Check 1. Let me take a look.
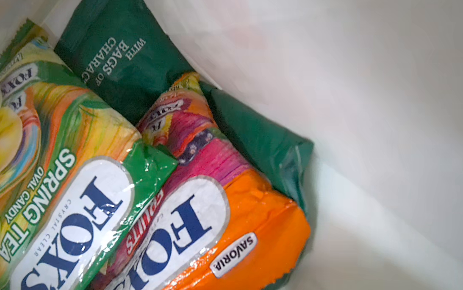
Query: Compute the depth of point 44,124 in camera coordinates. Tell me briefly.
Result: Its depth is about 16.0 centimeters.
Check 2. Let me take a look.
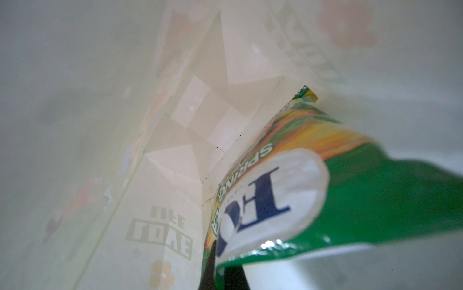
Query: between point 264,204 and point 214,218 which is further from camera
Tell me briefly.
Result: Point 214,218 sits farther back.
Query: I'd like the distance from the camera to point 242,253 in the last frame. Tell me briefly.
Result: I'd say 6.0 centimeters.
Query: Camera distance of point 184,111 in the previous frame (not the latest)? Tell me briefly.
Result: That's 17.7 centimeters.
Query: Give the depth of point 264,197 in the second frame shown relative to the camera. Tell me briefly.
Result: It's roughly 6.8 centimeters from the lens.
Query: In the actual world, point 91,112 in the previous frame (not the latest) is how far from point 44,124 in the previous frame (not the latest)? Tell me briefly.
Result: Estimated: 2.9 centimeters.
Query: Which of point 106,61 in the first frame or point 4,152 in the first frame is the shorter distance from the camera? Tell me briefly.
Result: Should be point 4,152 in the first frame.
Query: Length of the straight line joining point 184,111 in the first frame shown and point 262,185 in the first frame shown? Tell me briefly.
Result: Around 7.1 centimeters, point to point.
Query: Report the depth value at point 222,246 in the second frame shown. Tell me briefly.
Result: It's roughly 7.0 centimeters from the lens.
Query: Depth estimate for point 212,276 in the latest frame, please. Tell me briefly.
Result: That's 6.5 centimeters.
